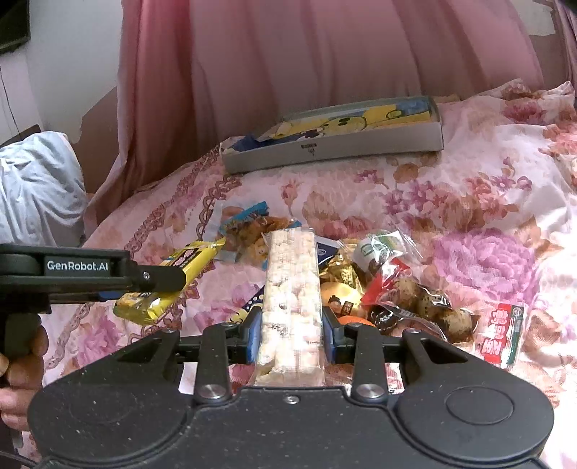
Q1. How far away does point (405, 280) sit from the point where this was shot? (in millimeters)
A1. 220 mm

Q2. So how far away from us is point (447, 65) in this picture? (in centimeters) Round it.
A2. 46 cm

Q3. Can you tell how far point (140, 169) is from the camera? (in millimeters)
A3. 603 mm

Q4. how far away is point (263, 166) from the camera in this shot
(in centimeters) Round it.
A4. 41 cm

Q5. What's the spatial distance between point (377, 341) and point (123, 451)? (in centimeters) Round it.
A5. 8 cm

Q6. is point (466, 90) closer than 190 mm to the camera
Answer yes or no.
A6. no

